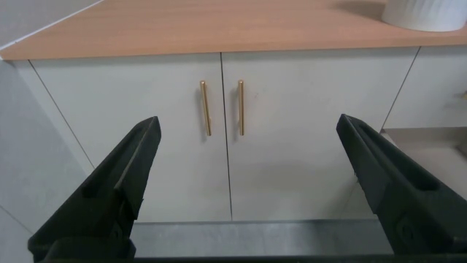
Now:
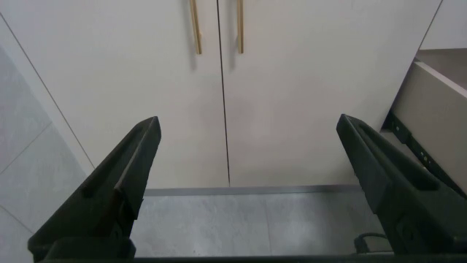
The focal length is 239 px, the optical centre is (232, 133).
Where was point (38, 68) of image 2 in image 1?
[80, 141]
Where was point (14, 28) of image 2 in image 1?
[65, 117]
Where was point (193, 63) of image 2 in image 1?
[203, 138]
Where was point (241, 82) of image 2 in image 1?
[242, 149]
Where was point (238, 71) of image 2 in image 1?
[239, 142]
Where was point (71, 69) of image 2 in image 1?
[106, 141]
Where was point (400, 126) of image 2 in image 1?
hidden
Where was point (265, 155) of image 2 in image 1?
[262, 197]
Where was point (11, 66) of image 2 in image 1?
[60, 141]
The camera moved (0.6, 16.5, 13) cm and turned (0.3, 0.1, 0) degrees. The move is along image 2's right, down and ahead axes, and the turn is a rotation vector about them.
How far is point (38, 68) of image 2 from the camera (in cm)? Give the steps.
Same point in image 1: (80, 141)
Lens distortion: small
Without the rotation = (80, 141) rotated by (-0.3, -0.1, 0) degrees = (79, 142)
Parallax in y = 142 - 68 = 74 px
Pixels from centre = 142 - 133 = 9 px
Depth = (focal length · move down - pixels from centre · move ahead) / parallax = (239 · 16.5 - 9 · 13) / 74 = (3943.5 - 117) / 74 = 3826.5 / 74 = 51.7 cm
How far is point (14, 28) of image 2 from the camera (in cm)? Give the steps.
Same point in image 1: (65, 117)
Lens distortion: small
Without the rotation = (65, 117) rotated by (-0.3, -0.1, 0) degrees = (64, 118)
Parallax in y = 118 - 28 = 90 px
Pixels from centre = 118 - 133 = -15 px
Depth = (focal length · move down - pixels from centre · move ahead) / parallax = (239 · 16.5 - (-15) · 13) / 90 = (3943.5 - (-195)) / 90 = 4138.5 / 90 = 46.0 cm
